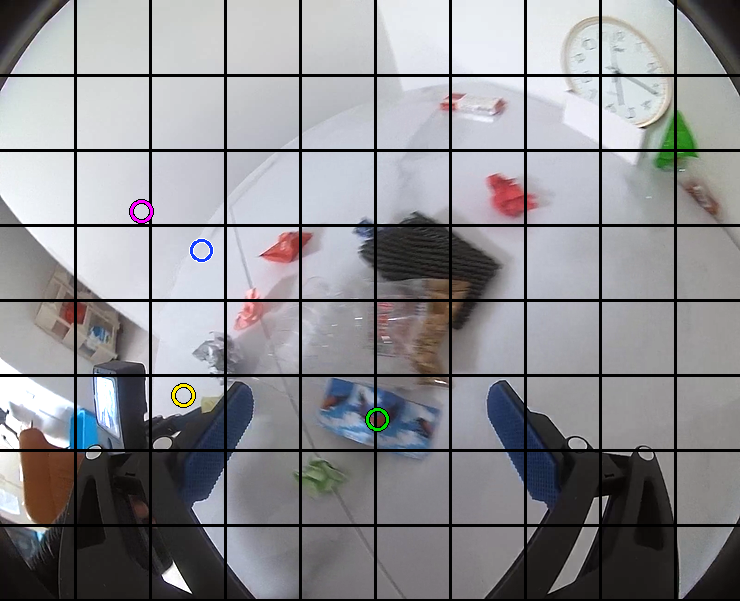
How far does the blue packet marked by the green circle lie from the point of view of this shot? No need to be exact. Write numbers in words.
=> nine inches
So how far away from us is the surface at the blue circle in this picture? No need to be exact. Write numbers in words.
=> nineteen inches
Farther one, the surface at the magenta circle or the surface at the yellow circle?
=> the surface at the magenta circle
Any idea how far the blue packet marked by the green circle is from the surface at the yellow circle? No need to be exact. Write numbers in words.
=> eleven inches
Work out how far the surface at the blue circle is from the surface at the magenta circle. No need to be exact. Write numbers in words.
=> twenty-seven inches
